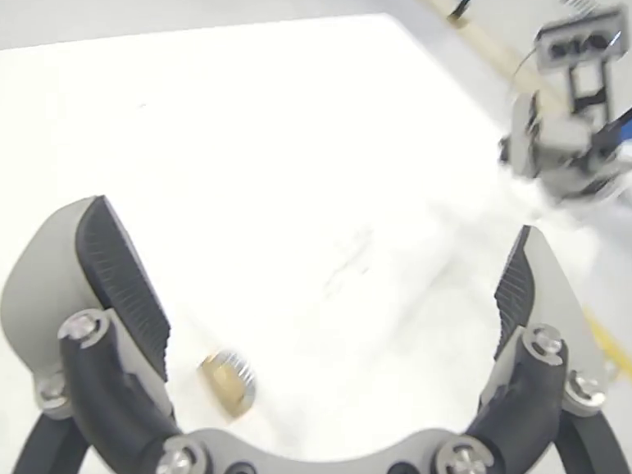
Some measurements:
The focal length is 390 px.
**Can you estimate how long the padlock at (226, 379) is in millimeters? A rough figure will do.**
46

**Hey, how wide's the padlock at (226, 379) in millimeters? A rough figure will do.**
32

